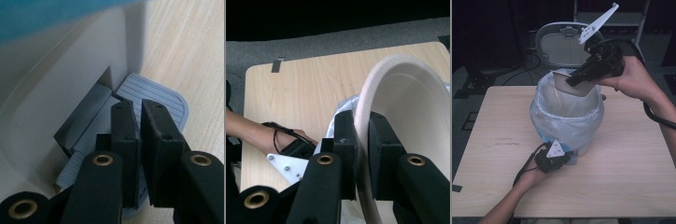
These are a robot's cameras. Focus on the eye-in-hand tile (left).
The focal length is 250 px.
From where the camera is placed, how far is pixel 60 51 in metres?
0.074

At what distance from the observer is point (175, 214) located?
74 millimetres

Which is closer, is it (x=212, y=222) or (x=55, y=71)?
(x=212, y=222)

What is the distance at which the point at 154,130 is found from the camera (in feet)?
0.252

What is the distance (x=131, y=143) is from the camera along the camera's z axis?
76 mm

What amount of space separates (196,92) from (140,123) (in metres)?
0.054

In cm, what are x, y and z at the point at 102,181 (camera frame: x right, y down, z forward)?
(-0.2, 1.7, 6.1)

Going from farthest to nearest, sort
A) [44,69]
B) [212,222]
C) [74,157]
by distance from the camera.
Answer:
[74,157]
[44,69]
[212,222]

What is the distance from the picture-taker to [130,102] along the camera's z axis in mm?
101

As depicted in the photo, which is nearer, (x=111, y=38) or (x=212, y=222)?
(x=212, y=222)

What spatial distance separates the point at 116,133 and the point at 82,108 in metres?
0.041

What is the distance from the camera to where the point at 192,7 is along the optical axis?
17.0 cm

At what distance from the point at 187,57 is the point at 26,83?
4.30 inches

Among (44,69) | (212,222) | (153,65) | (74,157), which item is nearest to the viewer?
(212,222)

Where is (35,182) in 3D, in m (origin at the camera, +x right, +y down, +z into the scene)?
(-0.026, 0.024, 0.083)

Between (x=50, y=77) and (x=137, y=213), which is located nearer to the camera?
(x=50, y=77)

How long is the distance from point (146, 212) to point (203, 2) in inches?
5.77

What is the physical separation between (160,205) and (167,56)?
0.099 metres

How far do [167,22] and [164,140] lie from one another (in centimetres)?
11.9

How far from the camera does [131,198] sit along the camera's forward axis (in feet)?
0.263

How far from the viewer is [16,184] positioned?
7.4cm

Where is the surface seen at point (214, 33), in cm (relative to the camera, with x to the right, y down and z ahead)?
(6.6, -5.1, 15.6)

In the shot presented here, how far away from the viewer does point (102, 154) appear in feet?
0.238
